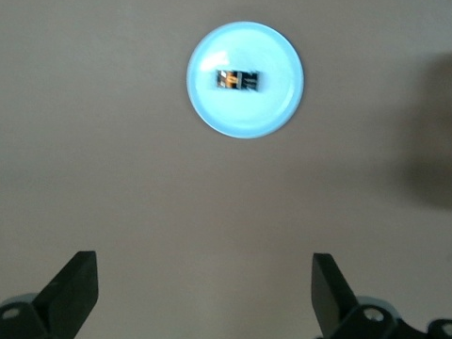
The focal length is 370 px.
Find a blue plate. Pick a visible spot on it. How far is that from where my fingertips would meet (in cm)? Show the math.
Where the fingertips would meet: pixel (205, 272), depth ≈ 16.4 cm
Blue plate: pixel (238, 46), depth ≈ 59.0 cm
Ahead = object depth - fingertip depth = 59.0 - 16.4 = 42.6 cm
Right of the fingertips ≈ 2.8 cm
Down from the fingertips ≈ -20.5 cm
Distance = sqrt(ahead^2 + right^2 + down^2) = sqrt(42.6^2 + 2.8^2 + (-20.5)^2) = 47.4 cm
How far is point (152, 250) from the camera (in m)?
0.67
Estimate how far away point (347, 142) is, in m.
0.60
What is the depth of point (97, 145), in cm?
65.1
